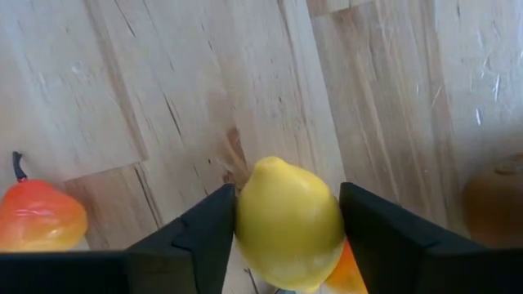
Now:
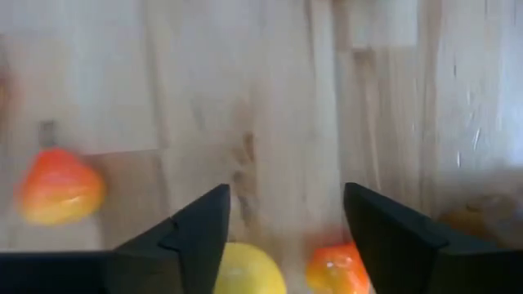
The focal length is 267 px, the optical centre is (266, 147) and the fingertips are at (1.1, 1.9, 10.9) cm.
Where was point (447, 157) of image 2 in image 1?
[464, 115]
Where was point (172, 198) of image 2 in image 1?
[162, 212]
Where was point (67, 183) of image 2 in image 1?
[46, 215]
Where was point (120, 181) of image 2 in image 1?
[105, 203]
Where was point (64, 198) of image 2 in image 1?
[46, 231]
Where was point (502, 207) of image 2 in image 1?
out of view
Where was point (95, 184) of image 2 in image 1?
[77, 210]
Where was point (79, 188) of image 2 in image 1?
[60, 218]
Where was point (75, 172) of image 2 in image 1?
[53, 202]
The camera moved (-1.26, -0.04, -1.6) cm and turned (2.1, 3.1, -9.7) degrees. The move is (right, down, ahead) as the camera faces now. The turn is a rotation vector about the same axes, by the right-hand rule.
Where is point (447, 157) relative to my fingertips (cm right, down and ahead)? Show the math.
In image 1: (464, 115)
Lens distortion: small
Without the rotation = (464, 115) rotated by (-2.1, -3.1, 9.7) degrees = (444, 157)
Shift in x = 444 - 447 = -3 px, too small to triangulate
Estimated depth ≈ 14.5 cm
Right of the camera = (x - centre x) × depth / focal length = (447 - 266) × 14.5 / 267 = 9.8 cm
Down from the camera = (y - centre y) × depth / focal length = (157 - 147) × 14.5 / 267 = 0.5 cm
From the fingertips = (right, down, depth) - fingertips = (9.8, 0.5, 14.5) - (1.1, 1.9, 10.9) = (8.7, -1.4, 3.6) cm
Would the fingertips close on that exact spot? no
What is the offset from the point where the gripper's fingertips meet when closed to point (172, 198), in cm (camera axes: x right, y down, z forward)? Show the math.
In image 1: (162, 212)
Lens distortion: small
Without the rotation = (162, 212) rotated by (-2.1, -3.1, 9.7) degrees = (133, 204)
Shift in x = 133 - 172 = -39 px
Pixels from centre = 133 - 266 = -133 px
Depth = (focal length × move right - pixels from centre × move ahead) / shift = (267 × (-1.26) - (-133) × (-1.6)) / (-39) = (-336.42 - 212.8) / (-39) = -549.22 / (-39) = 14.1 cm
Right of the camera = (x - centre x) × depth / focal length = (172 - 266) × 14.1 / 267 = -5.0 cm
Down from the camera = (y - centre y) × depth / focal length = (198 - 147) × 14.1 / 267 = 2.7 cm
From the fingertips = (right, down, depth) - fingertips = (-5.0, 2.7, 14.1) - (1.1, 1.9, 10.9) = (-6.1, 0.8, 3.2) cm
Would the fingertips close on that exact spot? no
